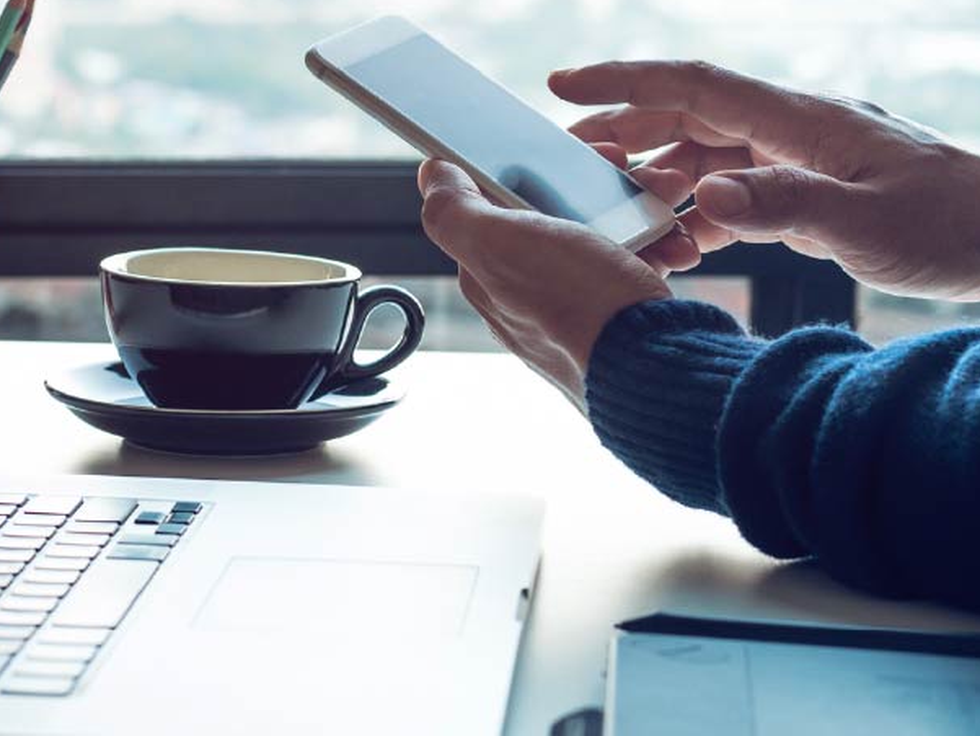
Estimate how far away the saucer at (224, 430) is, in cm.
80.2
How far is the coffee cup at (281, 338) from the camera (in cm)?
80.8
